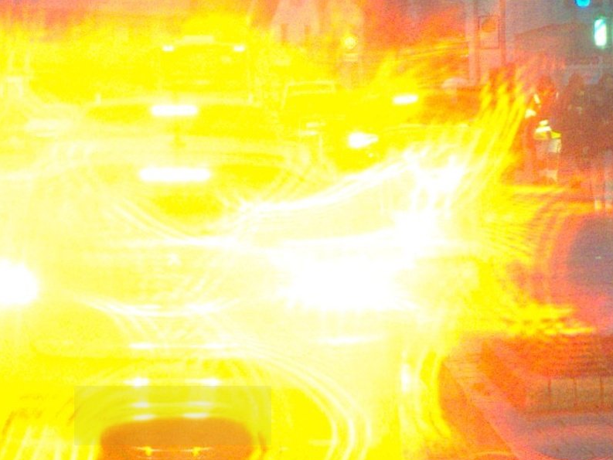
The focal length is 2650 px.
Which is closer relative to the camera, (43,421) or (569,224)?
(43,421)

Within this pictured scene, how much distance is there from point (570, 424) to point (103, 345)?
4.31 metres

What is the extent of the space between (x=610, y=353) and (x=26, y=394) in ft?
16.4

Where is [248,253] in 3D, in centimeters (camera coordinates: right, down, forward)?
(-21, 9, 949)

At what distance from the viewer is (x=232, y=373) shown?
31.0 feet

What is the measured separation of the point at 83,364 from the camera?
9.48 metres

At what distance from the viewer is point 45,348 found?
31.1ft

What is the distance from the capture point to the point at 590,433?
13043mm

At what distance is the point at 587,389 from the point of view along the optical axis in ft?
44.5

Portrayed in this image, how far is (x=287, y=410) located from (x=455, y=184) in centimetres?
1234

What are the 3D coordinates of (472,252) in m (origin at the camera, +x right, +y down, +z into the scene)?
(1.36, 0.18, 21.72)

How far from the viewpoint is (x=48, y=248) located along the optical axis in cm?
954

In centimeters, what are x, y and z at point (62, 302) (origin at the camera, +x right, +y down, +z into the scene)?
(-87, 26, 946)

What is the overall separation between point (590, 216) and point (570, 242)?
484 mm

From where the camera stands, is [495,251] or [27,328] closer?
[27,328]

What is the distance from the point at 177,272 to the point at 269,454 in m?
0.73

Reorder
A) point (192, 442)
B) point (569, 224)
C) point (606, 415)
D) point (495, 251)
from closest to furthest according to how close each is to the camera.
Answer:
1. point (192, 442)
2. point (606, 415)
3. point (495, 251)
4. point (569, 224)

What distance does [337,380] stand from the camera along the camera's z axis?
9476mm

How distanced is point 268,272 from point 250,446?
629 millimetres

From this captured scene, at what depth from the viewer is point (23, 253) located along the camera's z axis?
11701 millimetres

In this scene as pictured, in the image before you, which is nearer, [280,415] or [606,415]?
[280,415]

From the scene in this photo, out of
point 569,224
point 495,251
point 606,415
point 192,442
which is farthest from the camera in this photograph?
point 569,224

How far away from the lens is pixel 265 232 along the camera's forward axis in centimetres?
947
